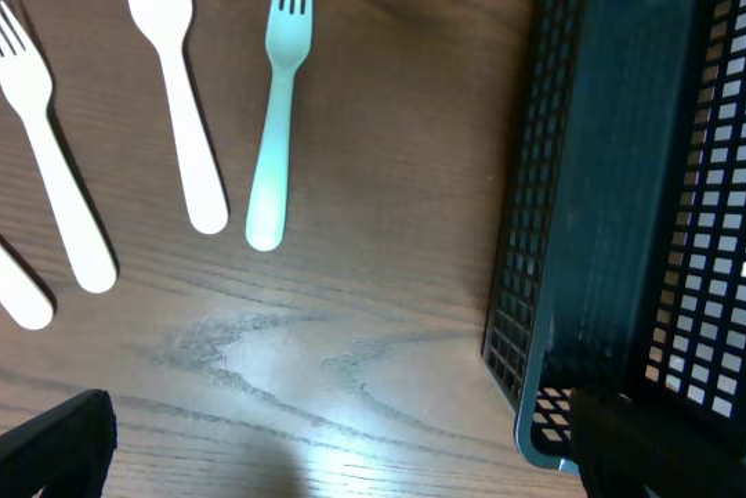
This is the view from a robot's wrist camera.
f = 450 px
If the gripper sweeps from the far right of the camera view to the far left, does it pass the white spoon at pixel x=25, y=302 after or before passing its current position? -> After.
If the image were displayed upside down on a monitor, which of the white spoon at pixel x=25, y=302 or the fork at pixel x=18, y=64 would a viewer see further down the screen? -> The fork.
